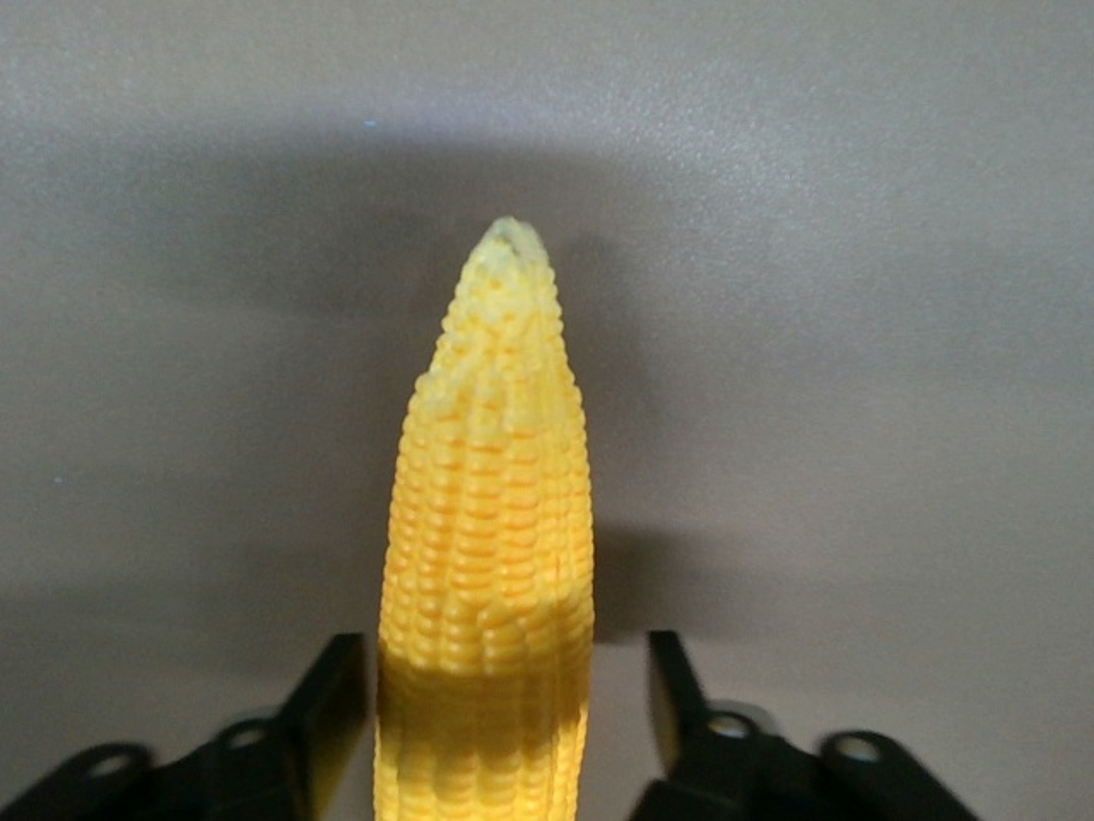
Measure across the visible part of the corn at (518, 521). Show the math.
Real size ≈ 4.0 cm
Endpoints: (389, 518), (589, 524)
Size in the image = √((589 - 389)² + (524 - 518)²) = 200 px
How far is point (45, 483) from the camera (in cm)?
16.1
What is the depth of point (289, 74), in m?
0.13
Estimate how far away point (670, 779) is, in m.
0.09
